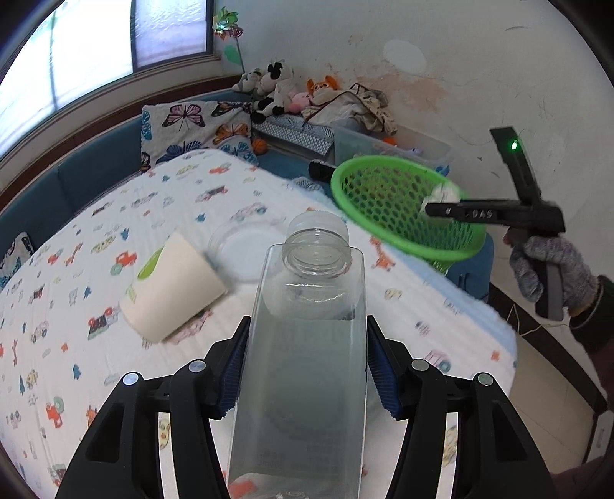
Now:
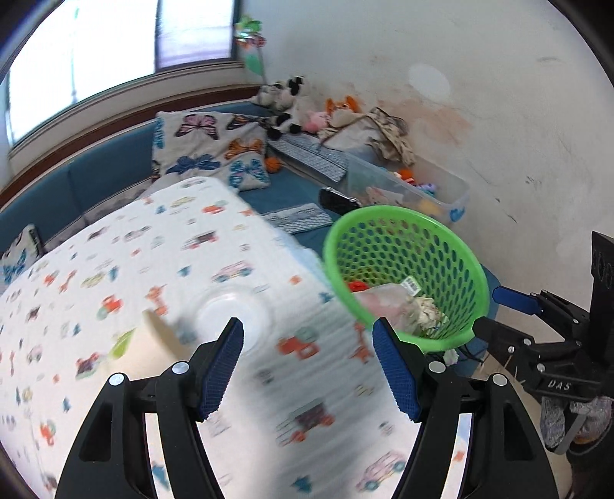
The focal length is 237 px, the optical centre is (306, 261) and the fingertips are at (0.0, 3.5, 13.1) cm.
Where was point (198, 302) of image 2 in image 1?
[219, 239]
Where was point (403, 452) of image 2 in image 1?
[444, 351]
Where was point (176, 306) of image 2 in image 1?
[197, 245]
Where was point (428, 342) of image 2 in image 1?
[439, 251]
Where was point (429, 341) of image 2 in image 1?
[441, 250]
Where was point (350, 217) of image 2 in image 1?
[348, 164]
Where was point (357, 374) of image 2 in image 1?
[383, 281]
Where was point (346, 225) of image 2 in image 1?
[345, 170]
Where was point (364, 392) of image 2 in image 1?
[394, 296]
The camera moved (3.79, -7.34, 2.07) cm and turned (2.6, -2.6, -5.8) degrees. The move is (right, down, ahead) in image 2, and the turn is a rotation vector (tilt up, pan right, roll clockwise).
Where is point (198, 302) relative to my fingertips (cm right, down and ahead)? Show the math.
Match in image 1: (219, 239)
Lens distortion: too large to triangulate
Estimated depth ≈ 25.9 cm
Right of the camera ≈ -12.8 cm
Down from the camera ≈ 4.9 cm
Offset = (right, down, depth) − fingertips = (-12.8, 4.9, 25.9) − (0.0, 3.5, 13.1) = (-12.8, 1.4, 12.8) cm
If I closed now, would that point be between the fingertips? no
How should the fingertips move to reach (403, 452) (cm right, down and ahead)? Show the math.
Match in image 1: (444, 351)
Lens distortion: too large to triangulate
Estimated depth ≈ 15.4 cm
Right of the camera ≈ 9.2 cm
Down from the camera ≈ 18.0 cm
Offset = (right, down, depth) − fingertips = (9.2, 18.0, 15.4) − (0.0, 3.5, 13.1) = (9.2, 14.5, 2.3) cm
If I closed now, would that point be between the fingertips? no
